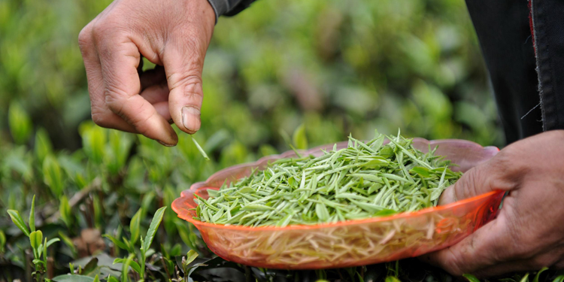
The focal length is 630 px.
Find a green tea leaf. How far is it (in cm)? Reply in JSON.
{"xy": [153, 228], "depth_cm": 47.5}
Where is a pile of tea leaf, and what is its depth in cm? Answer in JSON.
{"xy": [332, 186], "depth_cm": 45.3}
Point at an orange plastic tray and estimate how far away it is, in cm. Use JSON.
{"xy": [348, 233], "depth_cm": 40.6}
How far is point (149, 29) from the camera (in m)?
0.533
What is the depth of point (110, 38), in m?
0.518
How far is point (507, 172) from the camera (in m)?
0.423
